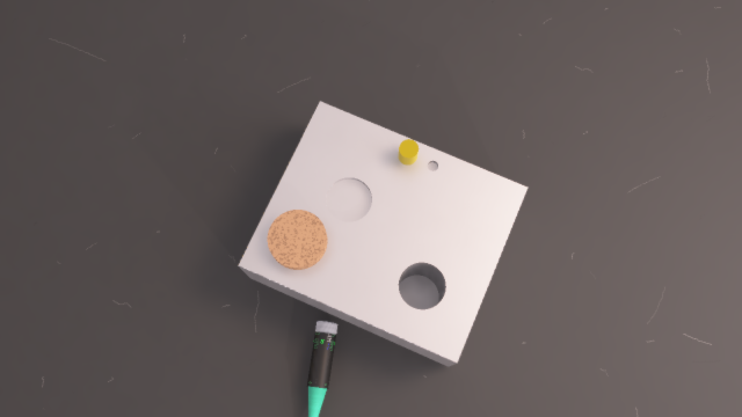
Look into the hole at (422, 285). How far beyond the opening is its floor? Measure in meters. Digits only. 0.06
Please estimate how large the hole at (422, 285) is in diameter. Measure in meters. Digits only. 0.04
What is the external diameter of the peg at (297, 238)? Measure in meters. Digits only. 0.05
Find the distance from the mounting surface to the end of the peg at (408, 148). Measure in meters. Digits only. 0.02
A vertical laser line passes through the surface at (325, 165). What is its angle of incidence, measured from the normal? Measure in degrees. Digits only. 0
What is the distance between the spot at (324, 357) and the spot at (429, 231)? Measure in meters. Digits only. 0.14
